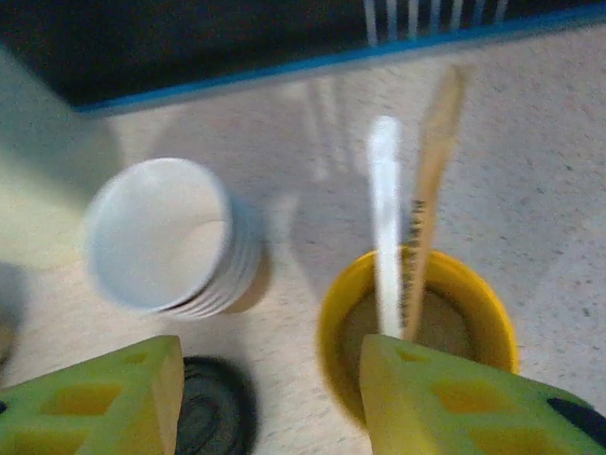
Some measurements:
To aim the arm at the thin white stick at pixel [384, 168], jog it 5.1 cm to the right and 0.2 cm up.
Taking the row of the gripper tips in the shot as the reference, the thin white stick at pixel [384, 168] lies above it.
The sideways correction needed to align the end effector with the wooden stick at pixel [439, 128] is 6.9 cm to the right.
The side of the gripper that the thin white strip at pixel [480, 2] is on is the right.
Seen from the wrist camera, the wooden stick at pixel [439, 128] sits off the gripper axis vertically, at 2.3 cm up.
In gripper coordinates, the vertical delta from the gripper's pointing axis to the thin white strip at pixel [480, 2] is 6.6 cm up.
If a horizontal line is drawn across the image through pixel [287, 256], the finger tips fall below it.
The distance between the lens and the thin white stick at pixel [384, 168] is 18.8 cm.
